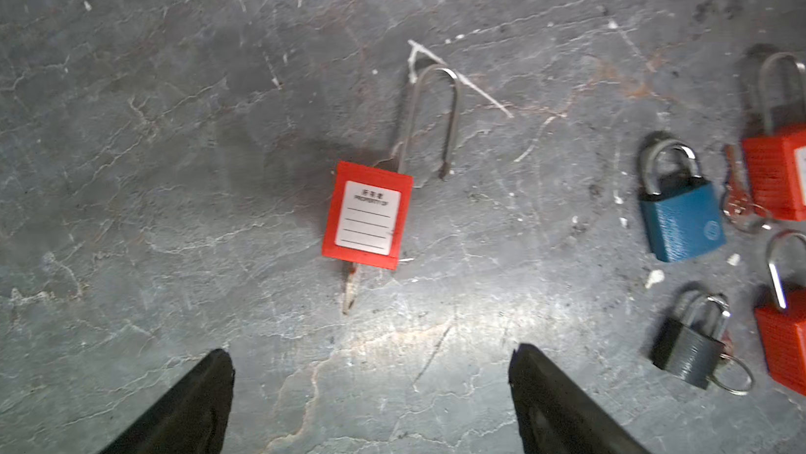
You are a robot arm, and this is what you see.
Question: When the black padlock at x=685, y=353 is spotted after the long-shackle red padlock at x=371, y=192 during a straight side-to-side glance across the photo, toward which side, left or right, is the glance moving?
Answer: Right.

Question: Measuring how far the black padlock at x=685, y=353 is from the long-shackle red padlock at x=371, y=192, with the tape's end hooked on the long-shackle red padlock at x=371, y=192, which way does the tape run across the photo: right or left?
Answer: Right.

